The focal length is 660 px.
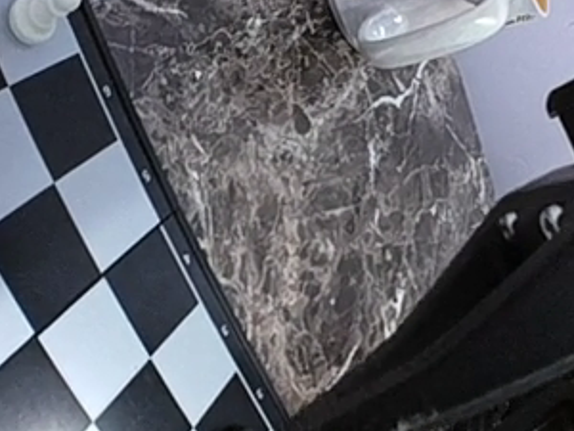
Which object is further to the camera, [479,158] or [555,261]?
[479,158]

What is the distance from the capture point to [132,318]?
0.678ft

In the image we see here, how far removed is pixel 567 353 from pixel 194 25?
0.23 m

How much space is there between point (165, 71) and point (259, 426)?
145 millimetres

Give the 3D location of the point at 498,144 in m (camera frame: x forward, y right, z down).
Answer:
(0.658, 0.220, -0.073)

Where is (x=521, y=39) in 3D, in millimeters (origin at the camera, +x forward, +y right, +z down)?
(610, 233, -175)

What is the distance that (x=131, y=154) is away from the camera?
0.22 m

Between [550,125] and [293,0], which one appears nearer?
[293,0]

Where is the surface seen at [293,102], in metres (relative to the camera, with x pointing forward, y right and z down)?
(0.335, 0.003, -0.058)

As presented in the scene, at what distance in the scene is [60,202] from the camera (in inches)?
7.44

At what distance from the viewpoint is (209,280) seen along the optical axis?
0.794 ft

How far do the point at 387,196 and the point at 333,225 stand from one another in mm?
73

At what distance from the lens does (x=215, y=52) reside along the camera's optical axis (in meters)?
0.29

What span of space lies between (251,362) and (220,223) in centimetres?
6.0

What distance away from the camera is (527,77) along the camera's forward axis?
622 millimetres

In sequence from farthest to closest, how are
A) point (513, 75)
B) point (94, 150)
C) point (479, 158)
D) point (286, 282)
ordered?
point (513, 75), point (479, 158), point (286, 282), point (94, 150)

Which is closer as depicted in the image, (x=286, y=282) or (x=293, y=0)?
(x=286, y=282)

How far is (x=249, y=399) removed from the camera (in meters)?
0.25

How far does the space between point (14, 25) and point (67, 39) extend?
24 mm

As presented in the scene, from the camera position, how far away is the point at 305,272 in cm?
32.3

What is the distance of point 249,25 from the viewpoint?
31.2 cm

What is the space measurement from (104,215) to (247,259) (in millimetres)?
95

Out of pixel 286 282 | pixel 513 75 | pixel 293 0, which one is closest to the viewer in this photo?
pixel 286 282
